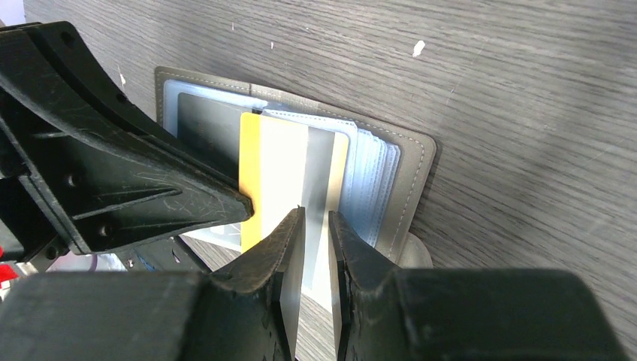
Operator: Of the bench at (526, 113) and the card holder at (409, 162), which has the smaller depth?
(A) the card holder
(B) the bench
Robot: B
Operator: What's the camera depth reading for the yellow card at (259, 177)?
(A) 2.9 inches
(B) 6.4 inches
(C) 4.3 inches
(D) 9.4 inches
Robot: B
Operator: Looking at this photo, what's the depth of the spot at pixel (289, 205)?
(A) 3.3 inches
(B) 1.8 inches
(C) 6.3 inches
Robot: C
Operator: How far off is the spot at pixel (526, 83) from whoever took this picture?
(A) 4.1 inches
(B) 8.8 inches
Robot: A
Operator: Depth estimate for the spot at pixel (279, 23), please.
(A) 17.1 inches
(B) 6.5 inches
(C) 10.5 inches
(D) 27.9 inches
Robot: B
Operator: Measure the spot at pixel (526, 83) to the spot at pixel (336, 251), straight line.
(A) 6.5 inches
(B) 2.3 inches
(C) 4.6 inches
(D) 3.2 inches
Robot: D
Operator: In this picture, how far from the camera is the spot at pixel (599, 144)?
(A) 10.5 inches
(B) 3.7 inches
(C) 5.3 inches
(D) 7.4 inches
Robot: B
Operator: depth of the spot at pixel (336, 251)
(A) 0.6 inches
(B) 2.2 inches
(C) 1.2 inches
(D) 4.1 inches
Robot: D
